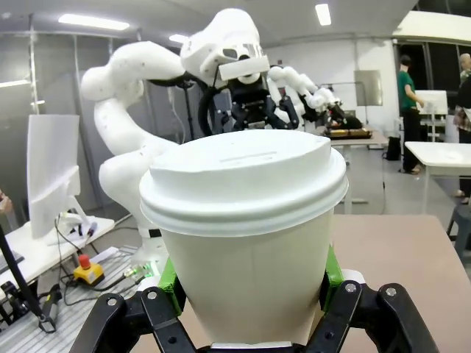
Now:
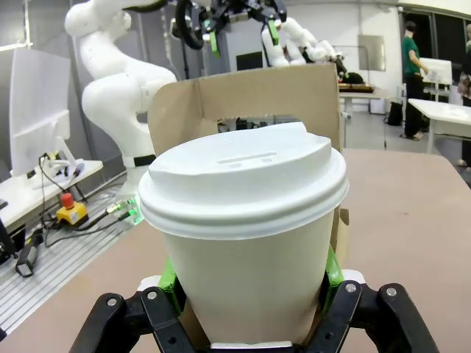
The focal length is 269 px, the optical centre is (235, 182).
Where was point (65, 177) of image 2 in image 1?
[80, 236]
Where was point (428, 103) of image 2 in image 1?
[424, 145]
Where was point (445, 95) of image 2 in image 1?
[442, 126]
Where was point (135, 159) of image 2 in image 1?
[150, 230]
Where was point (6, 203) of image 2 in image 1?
[23, 258]
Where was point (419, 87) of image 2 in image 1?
[416, 120]
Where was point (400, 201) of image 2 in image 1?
[390, 271]
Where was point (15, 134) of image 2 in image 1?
[33, 200]
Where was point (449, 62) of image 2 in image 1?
[444, 92]
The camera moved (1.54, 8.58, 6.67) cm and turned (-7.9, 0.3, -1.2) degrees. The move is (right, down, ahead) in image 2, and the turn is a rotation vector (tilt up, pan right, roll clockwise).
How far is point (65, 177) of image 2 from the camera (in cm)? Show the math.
Same point in image 1: (80, 236)
Lens distortion: too large to triangulate
Depth ≈ 82.1 cm
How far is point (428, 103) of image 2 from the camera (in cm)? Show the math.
Same point in image 1: (424, 145)
Lens distortion: too large to triangulate
Depth ≈ 131.0 cm
